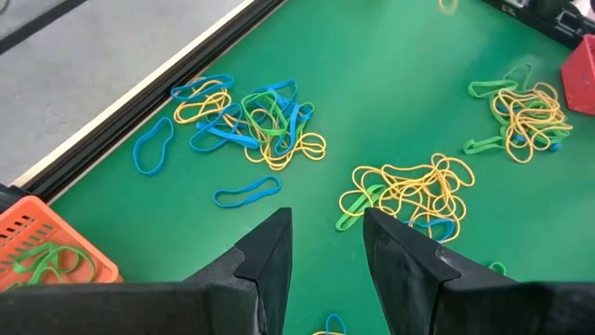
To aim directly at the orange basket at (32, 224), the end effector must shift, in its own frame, down.
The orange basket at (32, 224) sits 307 mm from the gripper's fingertips.
